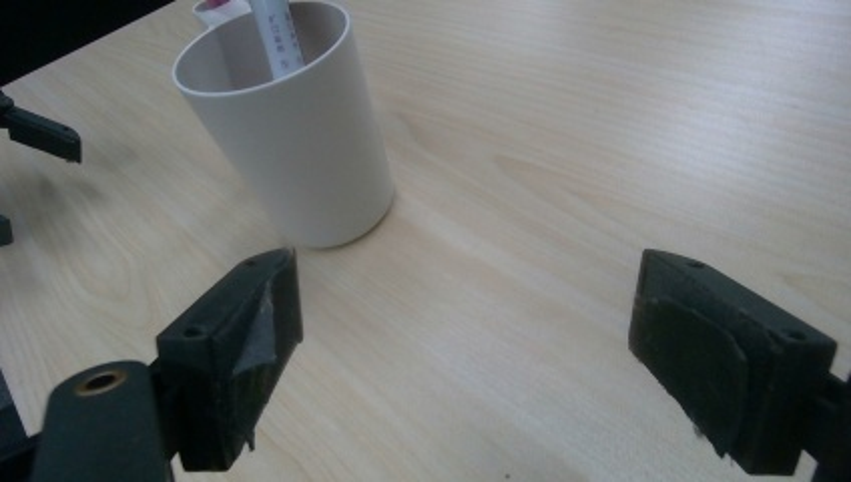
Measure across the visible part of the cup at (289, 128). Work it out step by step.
Physical size ≈ 6.8 cm
Edge pixels: (235, 165), (364, 77)
Size in the image = √((364 - 235)² + (165 - 77)²) = 156 px
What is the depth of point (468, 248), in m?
0.22
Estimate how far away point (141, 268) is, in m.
0.25
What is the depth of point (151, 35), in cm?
47.6
